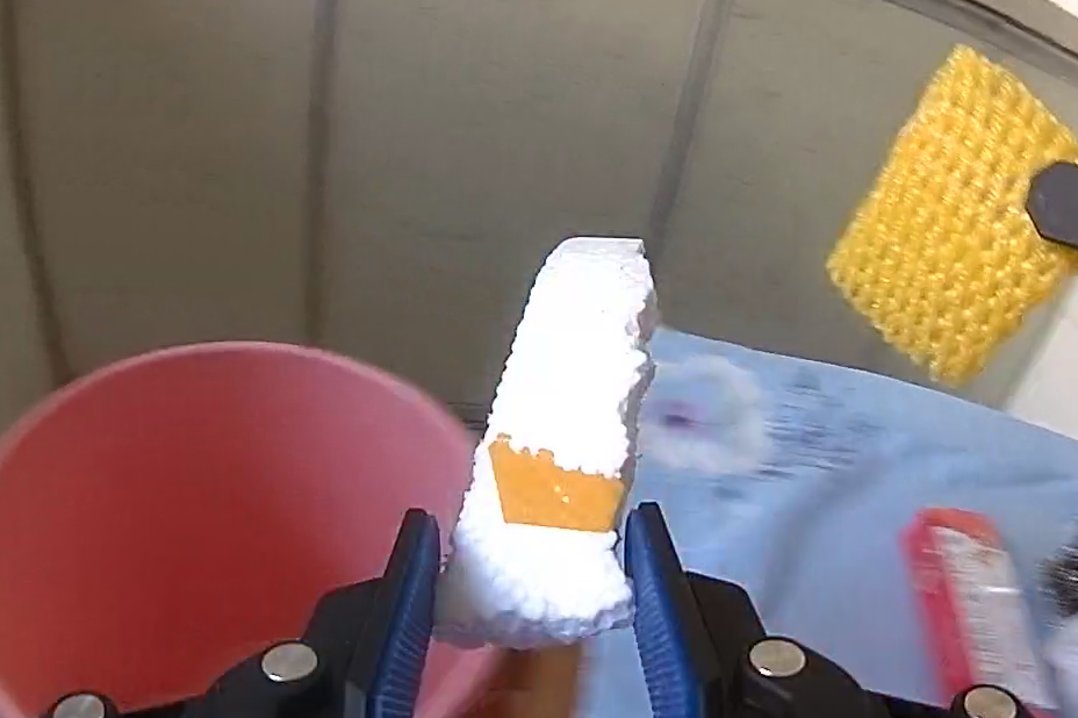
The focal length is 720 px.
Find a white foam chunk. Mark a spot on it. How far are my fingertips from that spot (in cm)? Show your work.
Where the fingertips would meet: at (534, 534), depth ≈ 13.1 cm
White foam chunk: at (572, 417), depth ≈ 14.3 cm
Ahead = object depth - fingertip depth = 14.3 - 13.1 = 1.2 cm
Right of the fingertips ≈ 0.7 cm
Down from the fingertips ≈ -2.1 cm
Total distance = √(ahead² + right² + down²) = √(1.2² + 0.7² + (-2.1)²) = 2.5 cm
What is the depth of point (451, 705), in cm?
20.1
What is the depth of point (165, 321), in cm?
82.5
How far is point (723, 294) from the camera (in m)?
0.90
